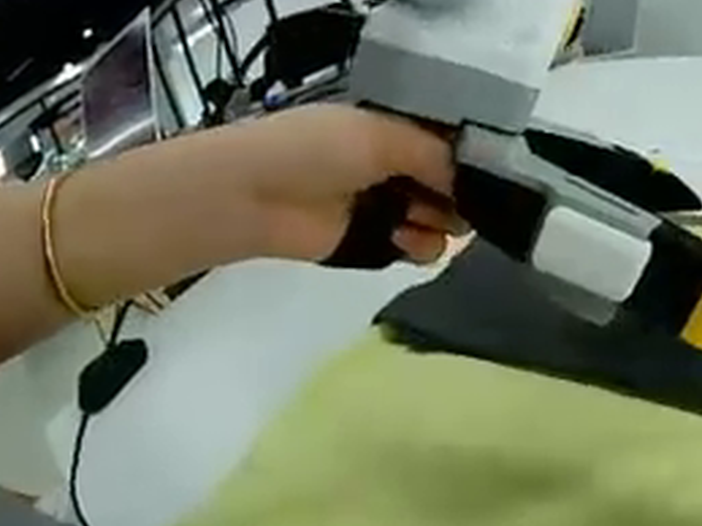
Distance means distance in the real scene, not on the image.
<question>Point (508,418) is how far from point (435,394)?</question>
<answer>5.5 centimeters.</answer>
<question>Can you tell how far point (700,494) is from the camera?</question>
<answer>18.2 centimeters.</answer>
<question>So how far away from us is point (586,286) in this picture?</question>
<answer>16.1 centimeters.</answer>
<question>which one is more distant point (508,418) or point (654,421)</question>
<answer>Point (508,418).</answer>
